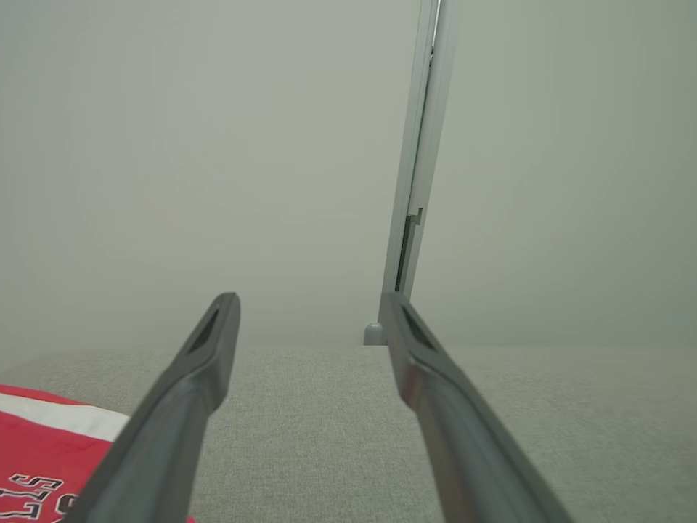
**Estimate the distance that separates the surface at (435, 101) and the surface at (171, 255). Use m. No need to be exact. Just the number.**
0.58

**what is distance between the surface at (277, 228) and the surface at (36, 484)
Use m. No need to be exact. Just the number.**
0.56

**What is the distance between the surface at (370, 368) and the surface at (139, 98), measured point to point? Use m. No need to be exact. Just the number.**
0.58

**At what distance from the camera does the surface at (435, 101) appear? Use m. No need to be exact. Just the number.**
0.68

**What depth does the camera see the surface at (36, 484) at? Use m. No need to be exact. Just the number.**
0.17

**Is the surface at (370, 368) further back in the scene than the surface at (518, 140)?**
no

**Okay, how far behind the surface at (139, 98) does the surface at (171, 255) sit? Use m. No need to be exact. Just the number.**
0.09

